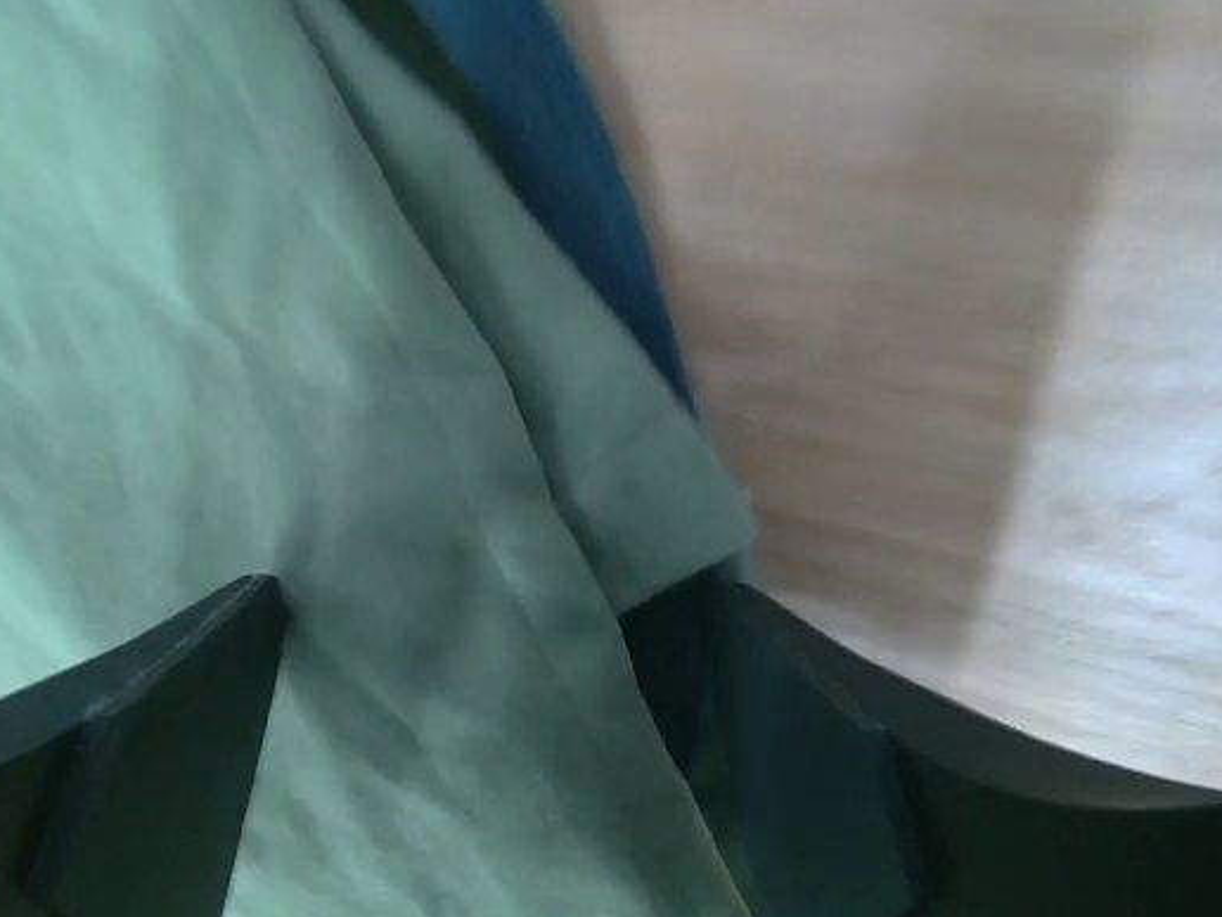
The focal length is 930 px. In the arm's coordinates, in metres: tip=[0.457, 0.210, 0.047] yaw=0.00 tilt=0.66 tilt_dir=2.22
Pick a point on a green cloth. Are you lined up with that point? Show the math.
Green cloth: pixel (140, 302)
Spot straight below the gripper: (488, 596)
Offset right in the picture ≈ -0.061 m
Offset up in the picture ≈ 0.043 m
Picture right, in the arm's axes = (cos(yaw), sin(yaw)) = (cos(0.00), sin(0.00)) = (1.000, 0.000)
Picture up, in the arm's axes = (-sin(yaw), cos(yaw)) = (0.000, 1.000)
Move = offset right × picture right + offset up × picture up = -0.061 × (1.000, 0.000) + 0.043 × (0.000, 1.000) = (-0.061, 0.043) m
Goal = tip + move = (0.457, 0.210) + (-0.061, 0.043) = (0.396, 0.253) m
Length of the move = √((-0.061)² + 0.043²) = 0.075 m
Lined up (within 0.02 m)? 0.075 ≥ 0.02, so no
